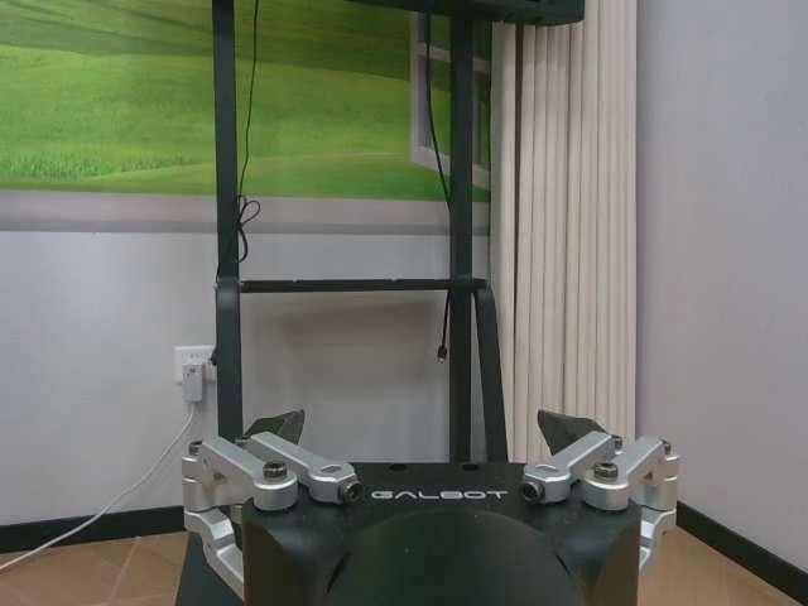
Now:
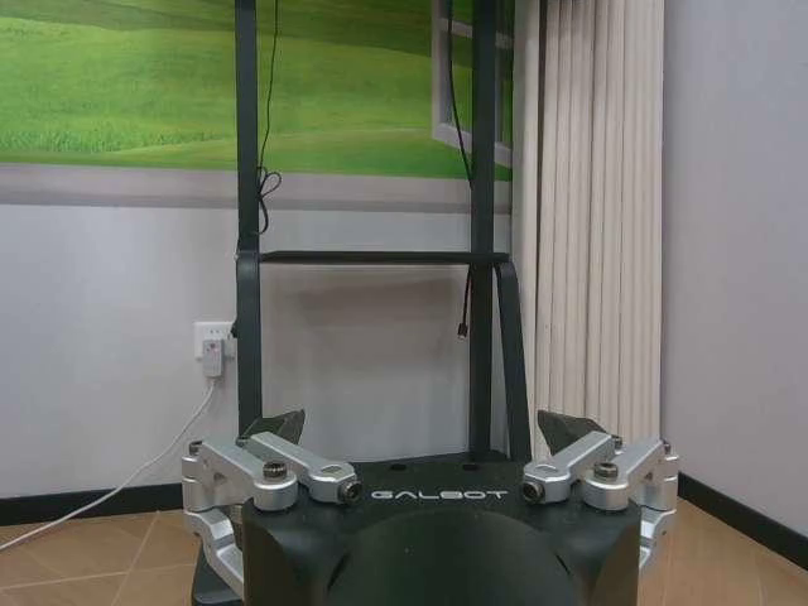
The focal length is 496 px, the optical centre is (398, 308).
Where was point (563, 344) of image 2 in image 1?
[541, 364]
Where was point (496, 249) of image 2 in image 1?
[475, 271]
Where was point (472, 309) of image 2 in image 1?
[451, 333]
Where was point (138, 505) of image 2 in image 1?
[118, 531]
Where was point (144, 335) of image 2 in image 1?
[123, 360]
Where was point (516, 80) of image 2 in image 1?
[494, 104]
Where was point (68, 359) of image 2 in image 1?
[46, 385]
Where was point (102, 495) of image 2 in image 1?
[83, 522]
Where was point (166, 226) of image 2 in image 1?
[145, 251]
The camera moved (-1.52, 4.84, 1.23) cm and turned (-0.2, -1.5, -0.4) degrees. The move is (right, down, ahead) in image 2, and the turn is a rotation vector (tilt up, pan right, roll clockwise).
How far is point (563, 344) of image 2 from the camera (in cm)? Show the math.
Same point in image 1: (541, 364)
Lens distortion: small
With the camera's turn undone = (541, 364) rotated by (0.2, 1.5, 0.4) degrees = (555, 364)
Shift in y = 364 - 344 = 20 px
Pixels from centre = 364 - 308 = 56 px
Depth = (focal length * move down - pixels from centre * move ahead) / shift = (496 * 4.84 - 56 * 1.23) / 20 = (2400.64 - 68.88) / 20 = 2331.76 / 20 = 116.6 cm
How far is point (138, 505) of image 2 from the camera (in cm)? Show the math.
Same point in image 1: (118, 531)
Lens distortion: small
With the camera's turn undone = (118, 531) rotated by (0.2, 1.5, 0.4) degrees = (134, 524)
Shift in y = 524 - 505 = 19 px
Pixels from centre = 524 - 308 = 216 px
Depth = (focal length * move down - pixels from centre * move ahead) / shift = (496 * 4.84 - 216 * 1.23) / 19 = (2400.64 - 265.68) / 19 = 2134.96 / 19 = 112.4 cm
